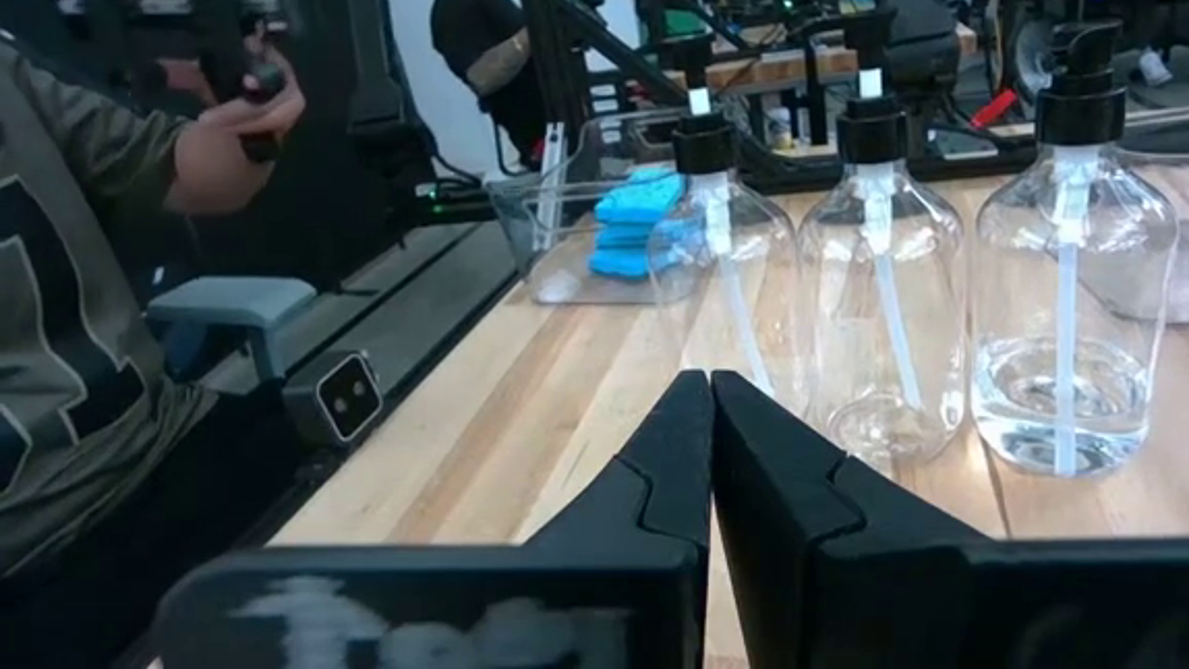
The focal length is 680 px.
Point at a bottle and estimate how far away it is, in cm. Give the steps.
Pixel: (1078, 222)
Endpoints: (1039, 470), (1108, 22)
Span in pixels = √((1108 - 1039)² + (470 - 22)²) = 453 px
Physical span ≈ 18.8 cm
Distance = focal length × physical span / span in pixels = 680 × 18.8 / 453 = 28.2 cm
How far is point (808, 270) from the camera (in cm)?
28.1
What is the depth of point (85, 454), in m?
0.49
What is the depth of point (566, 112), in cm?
73.7
